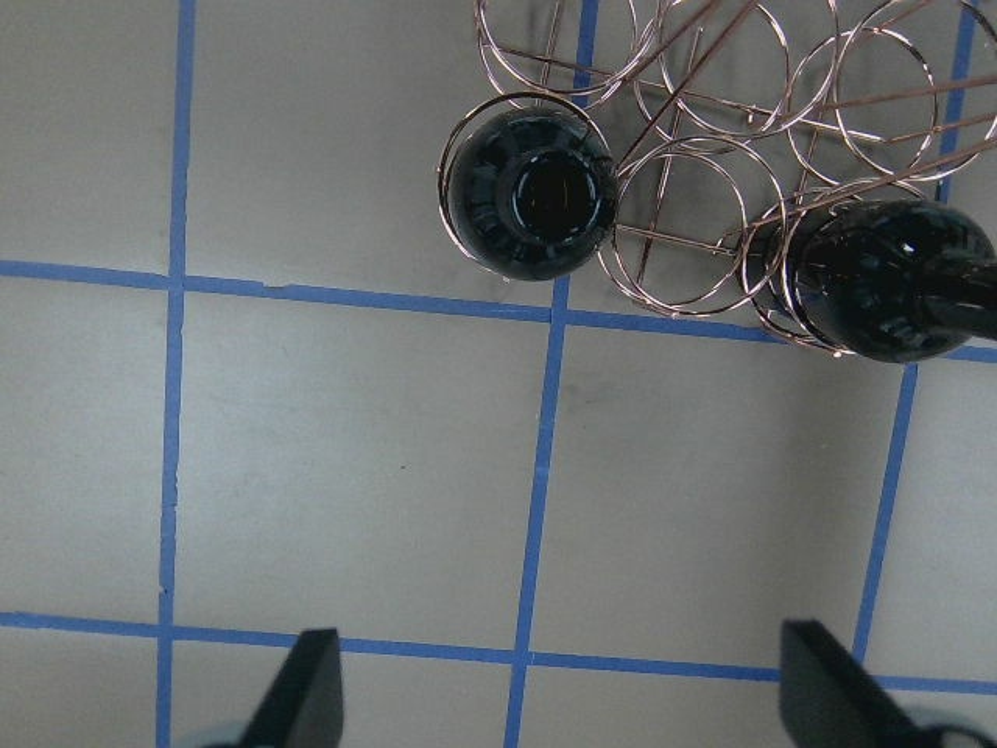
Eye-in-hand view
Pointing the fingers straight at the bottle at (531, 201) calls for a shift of 0.4 centimeters to the left and 10.3 centimeters up.
